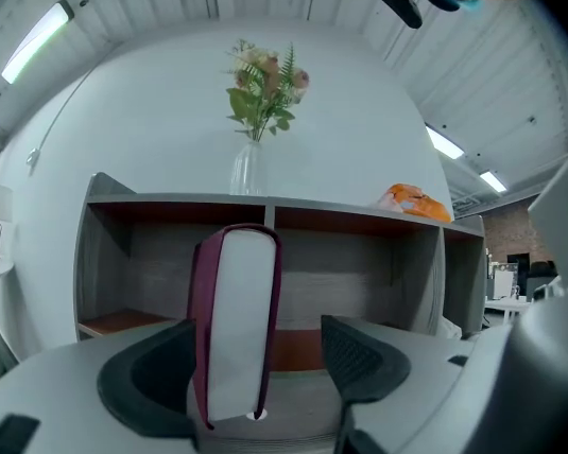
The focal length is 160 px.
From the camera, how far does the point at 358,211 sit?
0.698 feet

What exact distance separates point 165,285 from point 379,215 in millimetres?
402

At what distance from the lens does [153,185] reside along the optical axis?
0.309m

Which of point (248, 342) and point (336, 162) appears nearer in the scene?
point (248, 342)

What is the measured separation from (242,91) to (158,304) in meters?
0.426

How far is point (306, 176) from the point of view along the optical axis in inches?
14.45

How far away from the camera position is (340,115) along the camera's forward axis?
436 mm

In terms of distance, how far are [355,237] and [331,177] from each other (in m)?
0.150

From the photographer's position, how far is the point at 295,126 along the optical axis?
0.398 metres

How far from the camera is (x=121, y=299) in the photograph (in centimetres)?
21.8

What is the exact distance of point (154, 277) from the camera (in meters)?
0.258

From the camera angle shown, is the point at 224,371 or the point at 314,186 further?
the point at 314,186

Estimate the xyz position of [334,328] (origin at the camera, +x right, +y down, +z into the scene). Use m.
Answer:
(0.028, 0.053, 0.074)

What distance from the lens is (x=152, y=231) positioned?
10.85 inches

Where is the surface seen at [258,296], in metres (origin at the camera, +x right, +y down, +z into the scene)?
(-0.016, 0.046, 0.099)

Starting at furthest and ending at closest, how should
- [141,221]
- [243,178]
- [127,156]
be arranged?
[127,156], [141,221], [243,178]

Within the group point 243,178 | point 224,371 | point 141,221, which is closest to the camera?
point 224,371

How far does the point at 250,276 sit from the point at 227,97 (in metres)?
0.540

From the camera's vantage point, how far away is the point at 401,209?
25.0 centimetres

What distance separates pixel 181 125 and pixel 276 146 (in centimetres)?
27.9

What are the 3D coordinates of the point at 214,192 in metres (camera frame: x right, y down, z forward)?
(-0.149, -0.077, 0.326)

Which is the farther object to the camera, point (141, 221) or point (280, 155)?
point (280, 155)

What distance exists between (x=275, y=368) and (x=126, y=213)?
0.353 m
